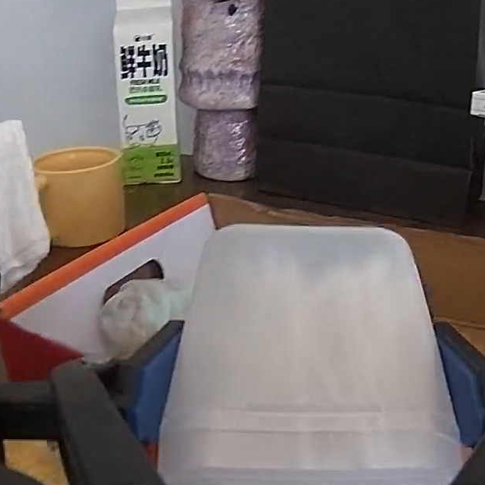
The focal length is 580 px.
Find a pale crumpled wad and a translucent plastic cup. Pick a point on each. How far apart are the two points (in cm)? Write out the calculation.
Pale crumpled wad: at (138, 313), depth ~ 33.1 cm
Translucent plastic cup: at (309, 336), depth ~ 11.9 cm
Offset in the image plane ~ 10.9 cm
Depth offset = 33.1 - 11.9 = 21.2 cm
Total distance = sqrt(offset in the image plane**2 + depth offset**2) = sqrt(10.9**2 + 21.2**2) = 23.8 cm
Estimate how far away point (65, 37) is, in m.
0.93
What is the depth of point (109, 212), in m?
0.54
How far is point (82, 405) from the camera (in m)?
0.08
